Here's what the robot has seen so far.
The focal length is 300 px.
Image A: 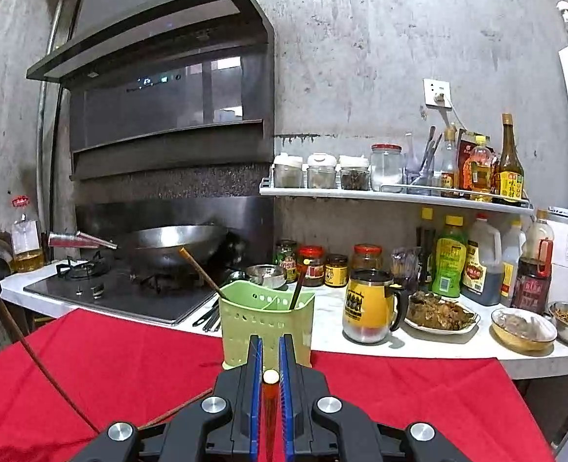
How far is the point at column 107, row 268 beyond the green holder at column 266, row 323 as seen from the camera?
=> 56.1 centimetres
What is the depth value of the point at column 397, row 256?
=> 82.7 centimetres
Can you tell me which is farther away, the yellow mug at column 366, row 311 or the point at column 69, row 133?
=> the point at column 69, row 133
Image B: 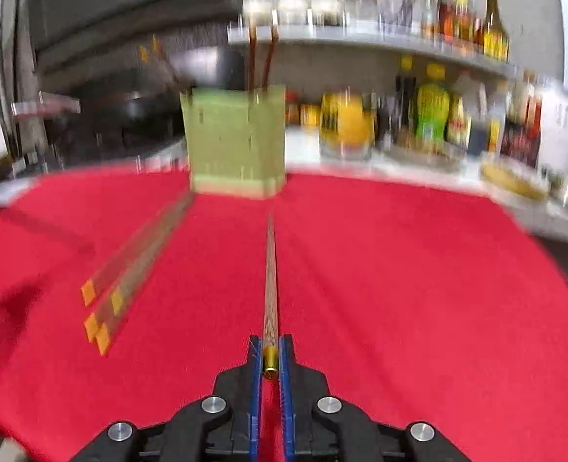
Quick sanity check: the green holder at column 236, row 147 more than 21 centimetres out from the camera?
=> yes
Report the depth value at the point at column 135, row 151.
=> 65.5 centimetres
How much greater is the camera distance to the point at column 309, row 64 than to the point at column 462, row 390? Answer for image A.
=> 48.6 centimetres
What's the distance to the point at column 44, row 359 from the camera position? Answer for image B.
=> 16.1 centimetres
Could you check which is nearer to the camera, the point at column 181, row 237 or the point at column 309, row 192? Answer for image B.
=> the point at column 181, row 237
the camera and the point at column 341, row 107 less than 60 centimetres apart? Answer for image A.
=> no
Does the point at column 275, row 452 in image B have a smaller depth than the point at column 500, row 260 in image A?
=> yes
